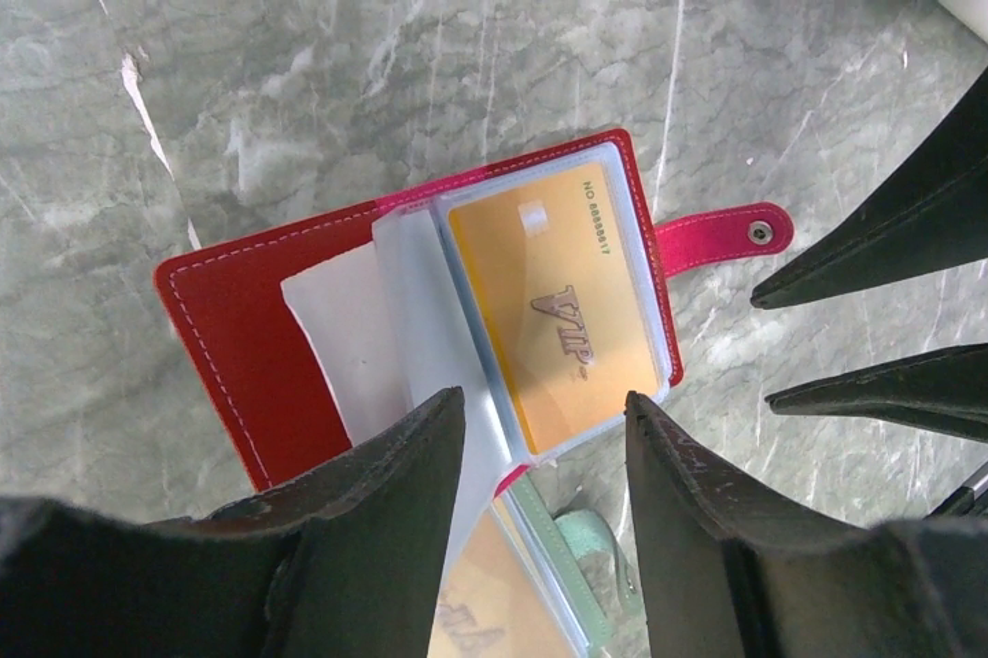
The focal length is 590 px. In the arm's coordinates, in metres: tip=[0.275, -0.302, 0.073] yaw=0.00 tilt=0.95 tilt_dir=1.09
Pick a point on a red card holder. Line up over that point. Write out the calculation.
Red card holder: at (220, 291)
Where the gripper would land: (471, 377)
Error right in the picture ≈ -0.068 m
Error up in the picture ≈ 0.027 m
Picture right, in the arm's axes = (cos(yaw), sin(yaw)) = (cos(0.00), sin(0.00)) = (1.000, 0.000)
Picture up, in the arm's axes = (-sin(yaw), cos(yaw)) = (0.000, 1.000)
Move = error right × picture right + error up × picture up = -0.068 × (1.000, 0.000) + 0.027 × (0.000, 1.000) = (-0.068, 0.027) m
Goal = tip + move = (0.275, -0.302) + (-0.068, 0.027) = (0.207, -0.275) m
Distance to move = √((-0.068)² + 0.027²) = 0.073 m
Lined up to begin with (within 0.02 m)? 0.073 ≥ 0.02, so no
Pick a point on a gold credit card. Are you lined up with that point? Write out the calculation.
Gold credit card: at (538, 240)
Where the gripper would land: (471, 377)
Error right in the picture ≈ 0.020 m
Error up in the picture ≈ 0.043 m
Picture right, in the arm's axes = (cos(yaw), sin(yaw)) = (cos(0.00), sin(0.00)) = (1.000, 0.000)
Picture up, in the arm's axes = (-sin(yaw), cos(yaw)) = (0.000, 1.000)
Move = error right × picture right + error up × picture up = 0.020 × (1.000, 0.000) + 0.043 × (0.000, 1.000) = (0.020, 0.043) m
Goal = tip + move = (0.275, -0.302) + (0.020, 0.043) = (0.295, -0.259) m
Distance to move = √(0.020² + 0.043²) = 0.047 m
Lined up (within 0.02 m)? 0.047 ≥ 0.02, so no
